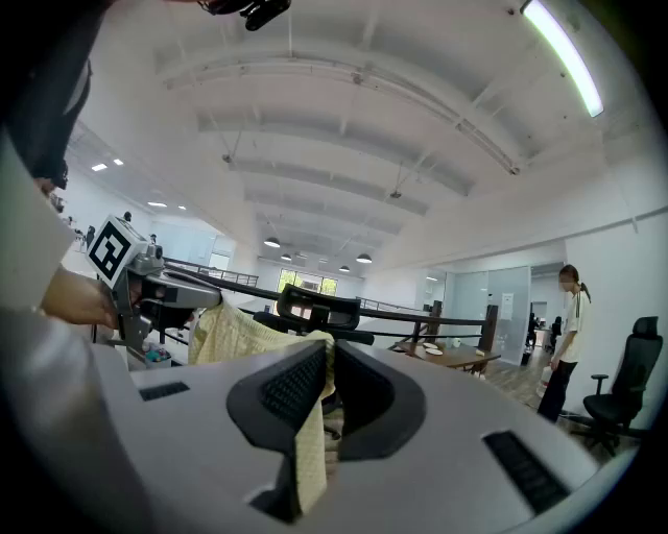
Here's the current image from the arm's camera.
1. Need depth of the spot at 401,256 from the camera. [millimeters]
The camera is 5252 millimeters from the spot at 401,256.
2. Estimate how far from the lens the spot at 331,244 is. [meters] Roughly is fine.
I'd say 7.11 meters.
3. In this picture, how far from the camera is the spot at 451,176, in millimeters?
Somewhere near 2560 millimeters.
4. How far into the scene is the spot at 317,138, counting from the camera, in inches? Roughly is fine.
Roughly 93 inches from the viewpoint.
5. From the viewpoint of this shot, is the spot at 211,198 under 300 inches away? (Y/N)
Y.
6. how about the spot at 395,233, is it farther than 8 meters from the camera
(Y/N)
N.
